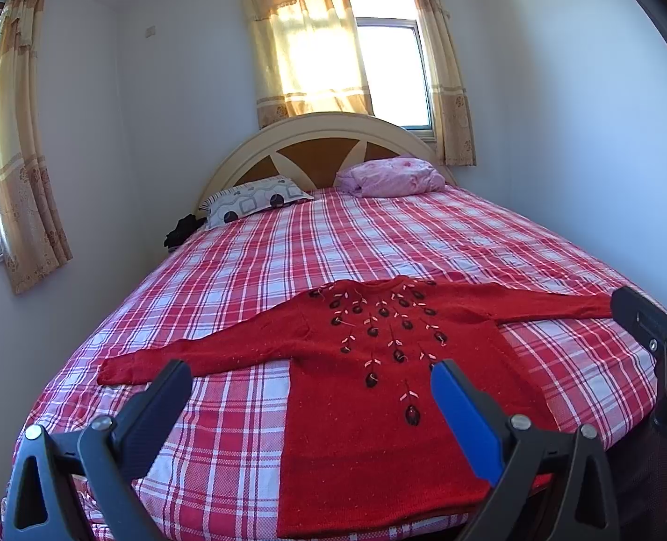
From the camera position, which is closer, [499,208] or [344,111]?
[499,208]

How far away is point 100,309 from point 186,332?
50.30 inches

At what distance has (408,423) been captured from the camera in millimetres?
310

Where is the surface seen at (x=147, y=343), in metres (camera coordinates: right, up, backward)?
(-0.401, -0.159, -0.511)

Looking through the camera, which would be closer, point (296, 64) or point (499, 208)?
point (499, 208)

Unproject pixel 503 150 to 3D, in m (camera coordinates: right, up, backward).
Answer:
(1.418, 0.995, -1.908)

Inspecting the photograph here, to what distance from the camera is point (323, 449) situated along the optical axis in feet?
0.956

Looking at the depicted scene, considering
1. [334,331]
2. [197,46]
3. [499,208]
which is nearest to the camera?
[334,331]

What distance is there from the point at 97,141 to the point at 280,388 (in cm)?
201.7

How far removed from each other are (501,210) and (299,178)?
129.4 cm

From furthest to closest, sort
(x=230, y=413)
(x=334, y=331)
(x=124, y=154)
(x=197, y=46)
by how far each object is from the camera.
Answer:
(x=124, y=154) → (x=197, y=46) → (x=334, y=331) → (x=230, y=413)

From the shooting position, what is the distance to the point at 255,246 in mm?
1032

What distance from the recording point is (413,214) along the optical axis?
1.163m

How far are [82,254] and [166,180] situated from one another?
89.7 centimetres

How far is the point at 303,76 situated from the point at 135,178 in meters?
1.477

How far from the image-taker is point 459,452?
0.837 feet

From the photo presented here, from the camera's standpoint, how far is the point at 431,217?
1.103 metres

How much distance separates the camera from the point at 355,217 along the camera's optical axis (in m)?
1.198

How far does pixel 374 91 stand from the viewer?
1.755 m

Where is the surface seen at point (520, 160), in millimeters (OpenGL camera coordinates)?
(1500, 872, -1793)

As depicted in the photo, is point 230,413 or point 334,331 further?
point 334,331

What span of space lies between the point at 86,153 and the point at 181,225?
89.4 centimetres

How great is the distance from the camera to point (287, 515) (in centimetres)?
21.2
